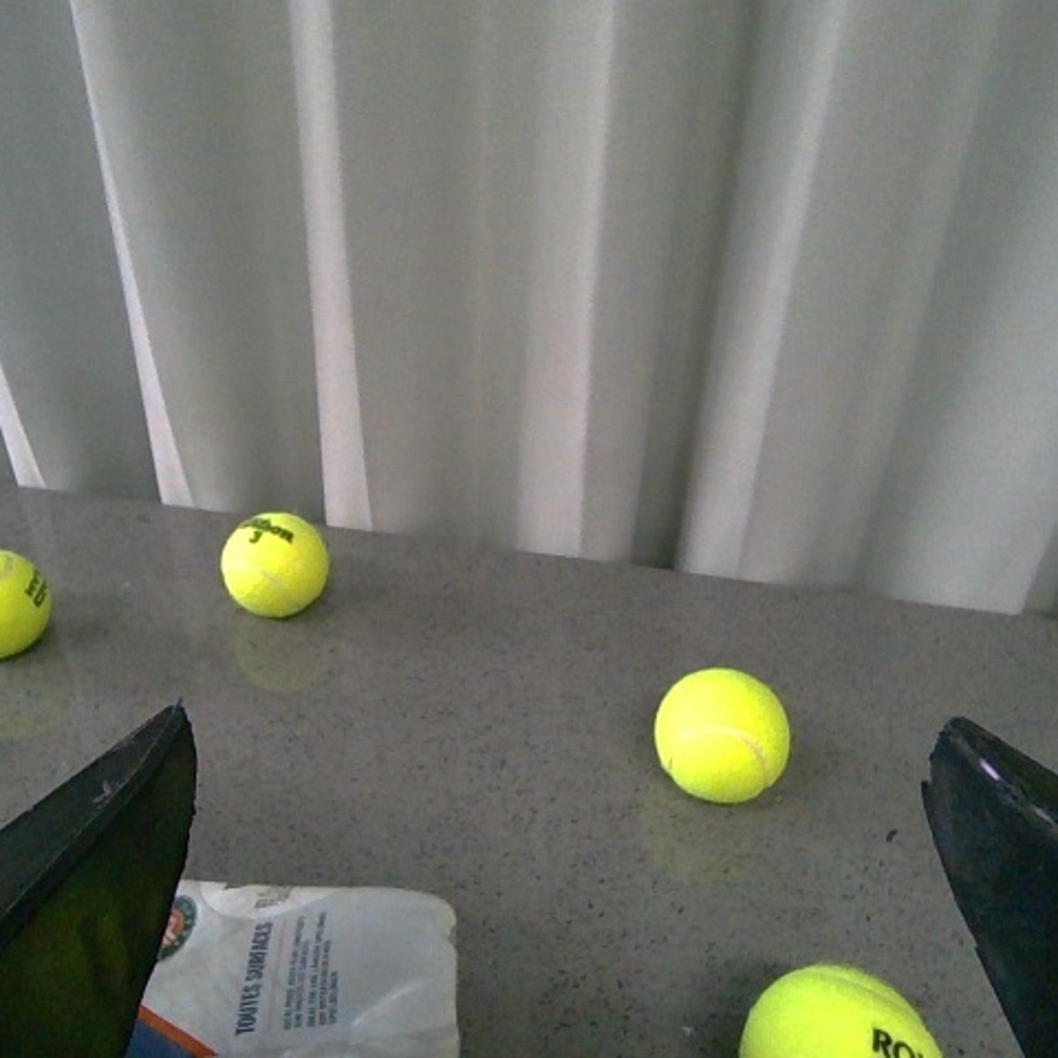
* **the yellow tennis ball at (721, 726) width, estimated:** 0.065 m.
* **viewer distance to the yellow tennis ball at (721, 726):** 0.430 m.
